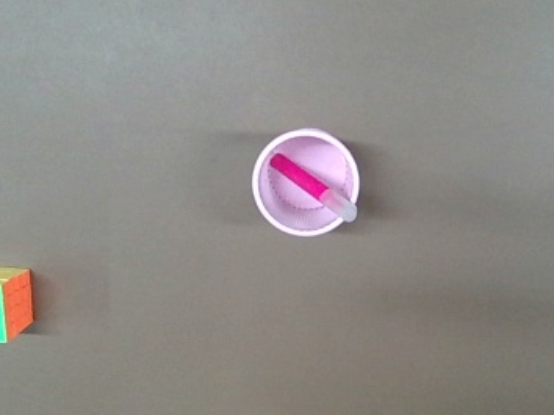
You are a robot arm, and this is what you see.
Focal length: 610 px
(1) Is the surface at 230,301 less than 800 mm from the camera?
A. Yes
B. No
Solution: A. Yes
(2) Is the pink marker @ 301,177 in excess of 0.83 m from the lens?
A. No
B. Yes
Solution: A. No
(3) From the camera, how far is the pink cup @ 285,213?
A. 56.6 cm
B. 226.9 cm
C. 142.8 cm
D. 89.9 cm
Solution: A. 56.6 cm
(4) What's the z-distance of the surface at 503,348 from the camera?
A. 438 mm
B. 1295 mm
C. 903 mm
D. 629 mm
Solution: D. 629 mm
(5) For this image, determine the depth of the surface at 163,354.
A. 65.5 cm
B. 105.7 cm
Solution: A. 65.5 cm
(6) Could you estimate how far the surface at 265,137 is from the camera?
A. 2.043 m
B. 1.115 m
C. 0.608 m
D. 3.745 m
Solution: C. 0.608 m
